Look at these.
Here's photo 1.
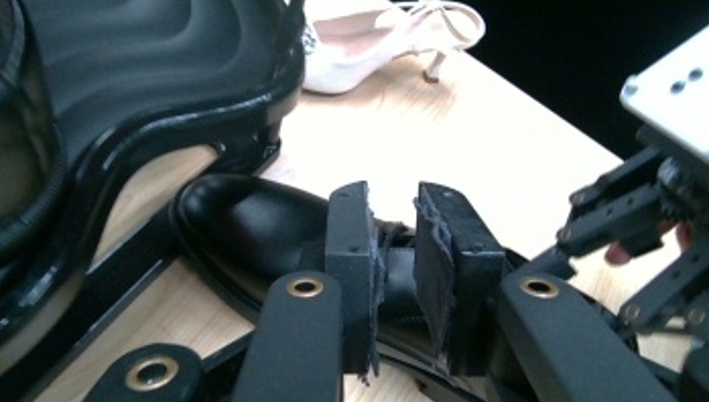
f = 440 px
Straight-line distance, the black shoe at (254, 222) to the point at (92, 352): 11.5 cm.
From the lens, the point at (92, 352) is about 23.8 cm away.
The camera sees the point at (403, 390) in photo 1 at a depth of 27.7 cm.
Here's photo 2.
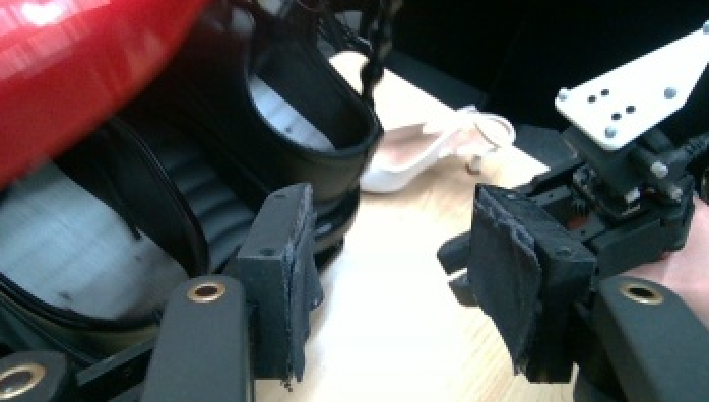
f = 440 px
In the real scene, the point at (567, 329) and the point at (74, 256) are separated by 25.4 cm, point to point.
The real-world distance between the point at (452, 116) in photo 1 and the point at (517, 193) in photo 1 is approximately 10.3 cm.
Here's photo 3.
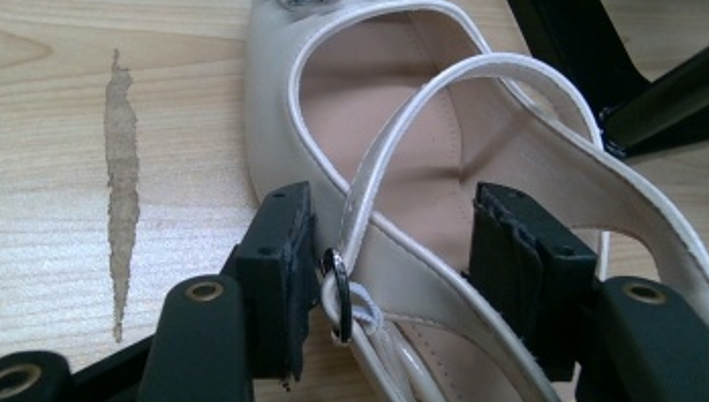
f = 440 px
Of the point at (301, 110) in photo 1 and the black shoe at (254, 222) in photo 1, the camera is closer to the black shoe at (254, 222) in photo 1.
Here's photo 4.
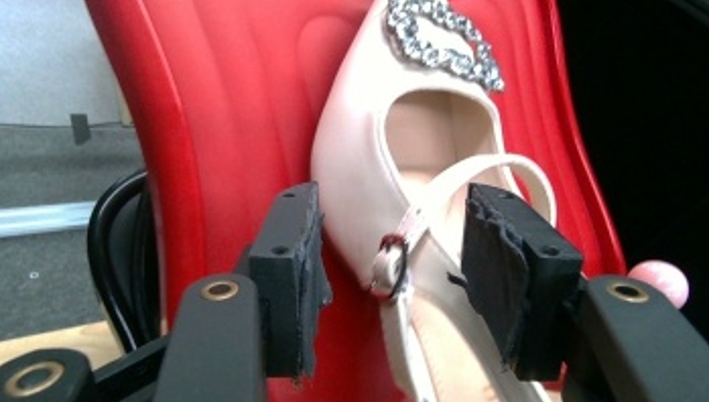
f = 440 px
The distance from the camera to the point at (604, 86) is 113.4 cm.
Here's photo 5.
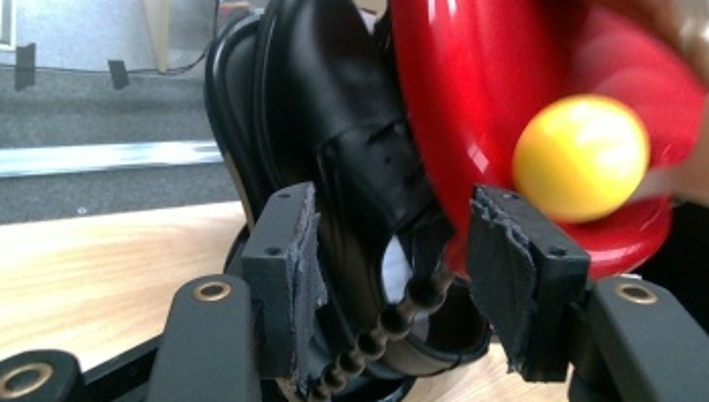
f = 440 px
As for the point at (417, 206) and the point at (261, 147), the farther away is the point at (261, 147).
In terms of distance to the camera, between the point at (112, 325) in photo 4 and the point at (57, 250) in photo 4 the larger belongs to the point at (57, 250) in photo 4.
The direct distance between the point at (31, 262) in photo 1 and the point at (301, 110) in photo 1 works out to 27.2 cm.
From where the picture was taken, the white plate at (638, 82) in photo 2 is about 22.5 cm away.
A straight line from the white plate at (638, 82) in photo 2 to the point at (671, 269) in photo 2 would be 11.4 cm long.
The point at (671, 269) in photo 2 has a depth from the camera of 25.8 cm.
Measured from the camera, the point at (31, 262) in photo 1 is 15.2 cm away.
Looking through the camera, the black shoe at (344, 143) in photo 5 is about 25.9 cm away.
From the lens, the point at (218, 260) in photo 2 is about 28.7 cm away.
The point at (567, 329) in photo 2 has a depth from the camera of 7.6 cm.
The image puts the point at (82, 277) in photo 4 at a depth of 112.8 cm.
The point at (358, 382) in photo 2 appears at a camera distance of 36.1 cm.
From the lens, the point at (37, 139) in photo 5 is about 118.7 cm away.
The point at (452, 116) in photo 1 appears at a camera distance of 45.5 cm.
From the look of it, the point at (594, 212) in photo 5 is 12.1 cm from the camera.
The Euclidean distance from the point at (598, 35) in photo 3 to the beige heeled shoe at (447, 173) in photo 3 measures 10.4 cm.
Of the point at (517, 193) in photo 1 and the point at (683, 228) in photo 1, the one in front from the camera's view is the point at (683, 228) in photo 1.
